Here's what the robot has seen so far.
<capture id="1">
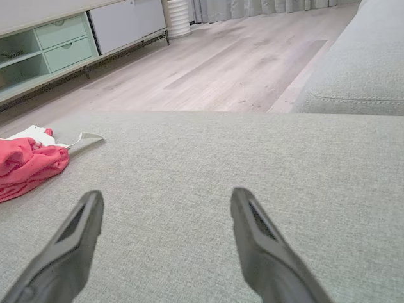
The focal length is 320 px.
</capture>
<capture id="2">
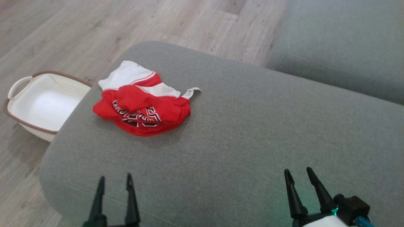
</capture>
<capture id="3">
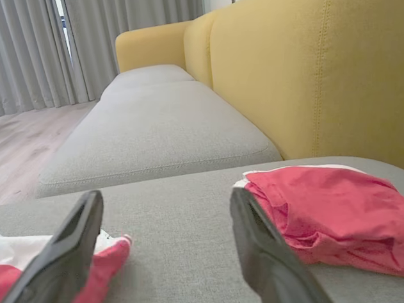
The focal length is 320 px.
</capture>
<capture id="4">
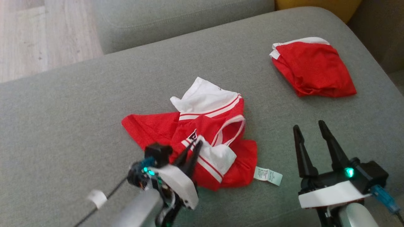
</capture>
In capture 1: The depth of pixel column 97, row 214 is 9 centimeters.
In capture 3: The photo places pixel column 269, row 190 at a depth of 32 centimeters.
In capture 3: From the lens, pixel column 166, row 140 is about 73 centimeters away.
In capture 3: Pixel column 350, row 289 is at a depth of 26 centimeters.
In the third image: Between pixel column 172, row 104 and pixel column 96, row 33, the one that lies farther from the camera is pixel column 96, row 33.
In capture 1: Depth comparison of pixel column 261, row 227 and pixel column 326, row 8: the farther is pixel column 326, row 8.
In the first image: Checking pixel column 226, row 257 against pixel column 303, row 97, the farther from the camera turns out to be pixel column 303, row 97.
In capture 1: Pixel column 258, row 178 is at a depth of 28 centimeters.
